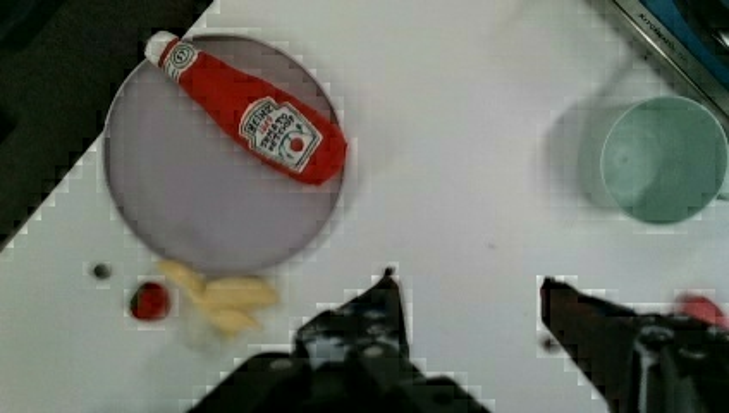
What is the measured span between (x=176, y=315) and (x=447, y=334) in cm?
28.7

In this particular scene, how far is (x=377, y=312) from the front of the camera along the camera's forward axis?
0.447ft

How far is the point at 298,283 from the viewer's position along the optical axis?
562 millimetres

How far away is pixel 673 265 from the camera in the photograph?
57.8 cm

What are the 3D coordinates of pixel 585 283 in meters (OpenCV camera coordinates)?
(0.230, 0.089, 0.574)

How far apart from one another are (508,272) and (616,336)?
0.446 m

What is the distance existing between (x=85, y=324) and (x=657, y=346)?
57.7 centimetres

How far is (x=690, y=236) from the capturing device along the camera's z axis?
578mm

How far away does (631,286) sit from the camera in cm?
57.6

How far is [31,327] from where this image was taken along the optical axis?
1.816 feet

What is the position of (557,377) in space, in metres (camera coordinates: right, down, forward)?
(0.198, 0.189, 0.569)

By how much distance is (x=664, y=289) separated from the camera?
0.577 m

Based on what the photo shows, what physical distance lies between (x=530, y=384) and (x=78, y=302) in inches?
19.07

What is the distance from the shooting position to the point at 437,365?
22.25 inches

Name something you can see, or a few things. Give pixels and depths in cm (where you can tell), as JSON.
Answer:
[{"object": "lilac plate", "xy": [172, 207]}, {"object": "ketchup bottle", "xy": [250, 107], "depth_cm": 49.8}]
